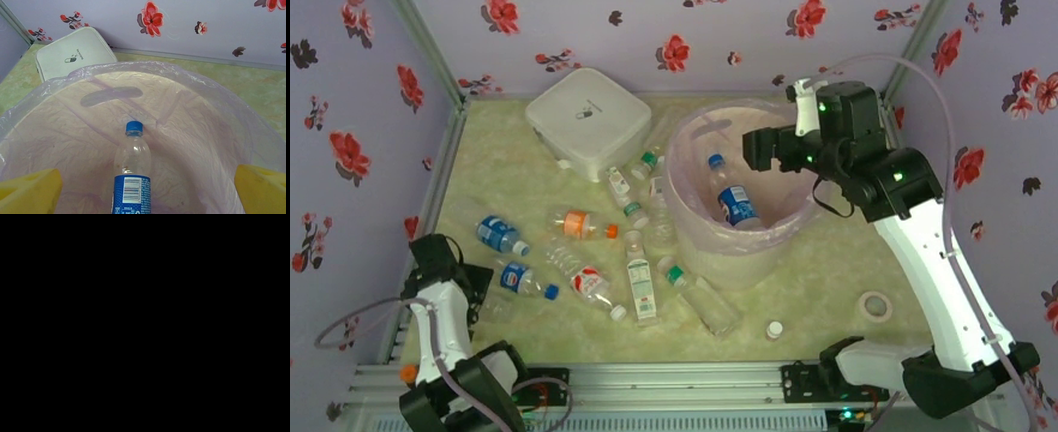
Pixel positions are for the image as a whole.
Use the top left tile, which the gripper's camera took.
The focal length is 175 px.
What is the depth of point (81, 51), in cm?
55.7
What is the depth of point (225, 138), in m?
0.188
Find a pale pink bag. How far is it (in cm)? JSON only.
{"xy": [214, 116], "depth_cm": 18.3}
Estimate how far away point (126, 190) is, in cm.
23.8
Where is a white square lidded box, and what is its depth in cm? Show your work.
Location: (74, 53)
Opposite edges: (35, 62), (106, 42)
Size in pixels = sqrt((106 - 35)^2 + (62 - 42)^2) = 74 px
Real size: about 24.0 cm
Depth = focal length * real size / size in pixels = 175 * 24.0 / 74 = 56.8 cm
